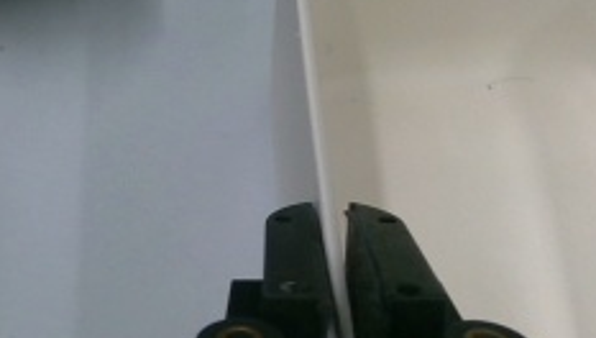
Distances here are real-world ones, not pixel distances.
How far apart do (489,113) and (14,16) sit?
22.4 centimetres

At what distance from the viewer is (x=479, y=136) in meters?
0.256

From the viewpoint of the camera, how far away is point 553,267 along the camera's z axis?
0.778ft

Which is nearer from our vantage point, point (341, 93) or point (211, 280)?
point (211, 280)

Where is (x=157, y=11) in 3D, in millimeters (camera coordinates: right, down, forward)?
(-67, -74, 266)

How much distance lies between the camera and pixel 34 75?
0.813 feet

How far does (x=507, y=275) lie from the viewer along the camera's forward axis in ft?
0.769

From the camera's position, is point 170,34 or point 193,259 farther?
point 170,34

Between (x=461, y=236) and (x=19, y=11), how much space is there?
0.225m

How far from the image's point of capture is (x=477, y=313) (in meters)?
0.227

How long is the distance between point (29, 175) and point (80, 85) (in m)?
0.046

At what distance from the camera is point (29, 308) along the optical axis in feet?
0.701

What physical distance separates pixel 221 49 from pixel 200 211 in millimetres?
78

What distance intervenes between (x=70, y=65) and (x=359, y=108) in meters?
0.133

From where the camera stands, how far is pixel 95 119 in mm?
244

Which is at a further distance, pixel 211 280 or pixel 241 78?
pixel 241 78

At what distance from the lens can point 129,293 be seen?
22.0 cm

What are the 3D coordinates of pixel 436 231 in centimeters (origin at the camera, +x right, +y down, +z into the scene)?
(5.8, 2.7, 23.8)

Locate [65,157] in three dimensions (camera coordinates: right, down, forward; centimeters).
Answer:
(-10.1, -0.5, 23.7)

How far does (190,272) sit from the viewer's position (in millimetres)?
226
